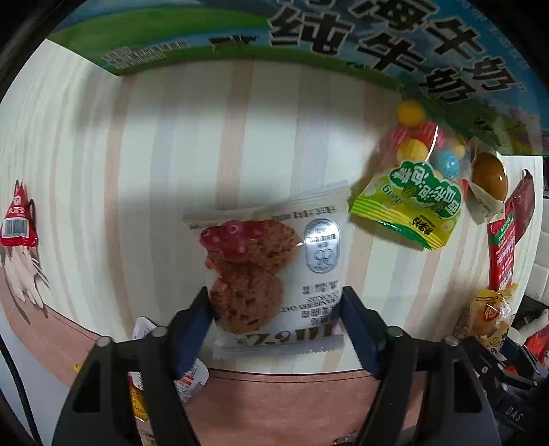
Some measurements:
Locate the striped counter and estimate the distance from the camera (mm).
=> 154,172, 99 mm
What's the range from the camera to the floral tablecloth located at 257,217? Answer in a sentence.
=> This image doesn't seem to have a floral tablecloth in it.
Find the cookie packet and give the pixel.
=> 271,274
